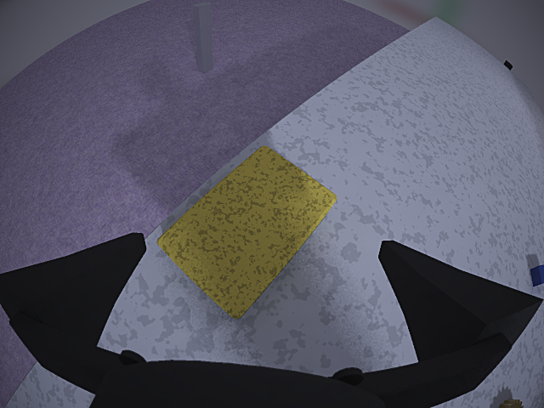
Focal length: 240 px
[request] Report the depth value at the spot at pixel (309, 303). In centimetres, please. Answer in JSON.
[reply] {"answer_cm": 15.5}
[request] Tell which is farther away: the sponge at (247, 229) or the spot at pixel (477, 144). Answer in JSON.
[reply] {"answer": "spot at pixel (477, 144)"}
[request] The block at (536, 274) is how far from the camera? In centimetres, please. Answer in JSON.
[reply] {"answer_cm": 16.8}
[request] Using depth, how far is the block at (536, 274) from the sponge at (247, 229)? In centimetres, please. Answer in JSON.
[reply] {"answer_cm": 36.1}
